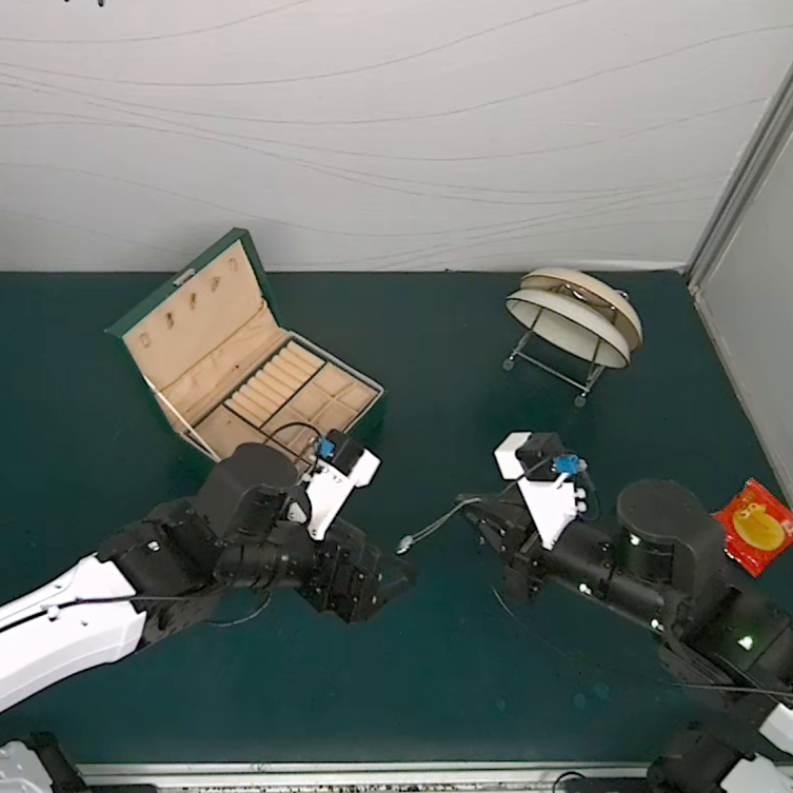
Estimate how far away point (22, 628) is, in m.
0.49
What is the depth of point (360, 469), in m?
0.69
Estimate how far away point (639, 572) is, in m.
0.57
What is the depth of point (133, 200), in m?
1.16
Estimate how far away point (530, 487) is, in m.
0.63
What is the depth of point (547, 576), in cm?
66.1
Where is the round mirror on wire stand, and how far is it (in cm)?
(579, 326), 94.5 cm
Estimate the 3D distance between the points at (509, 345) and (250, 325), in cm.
37.2
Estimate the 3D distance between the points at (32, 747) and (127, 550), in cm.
23.2
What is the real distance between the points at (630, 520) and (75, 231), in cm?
92.6
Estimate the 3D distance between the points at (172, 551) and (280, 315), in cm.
53.9
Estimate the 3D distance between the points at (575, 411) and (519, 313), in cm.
15.8
